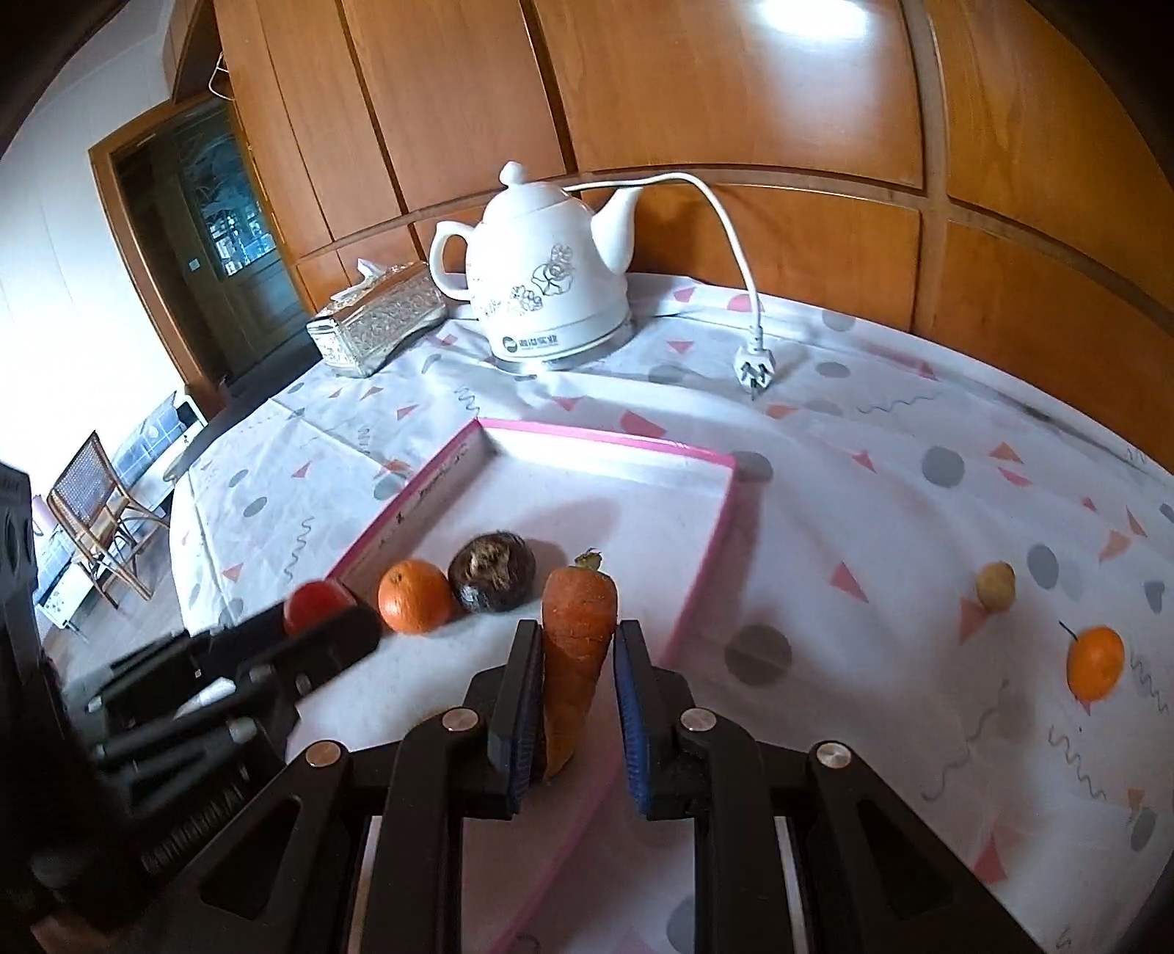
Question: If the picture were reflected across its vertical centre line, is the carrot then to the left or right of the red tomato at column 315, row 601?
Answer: Left

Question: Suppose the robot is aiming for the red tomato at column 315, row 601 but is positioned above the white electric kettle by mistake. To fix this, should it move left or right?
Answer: Left

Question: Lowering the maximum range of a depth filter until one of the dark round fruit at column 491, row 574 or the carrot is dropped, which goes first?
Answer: The dark round fruit

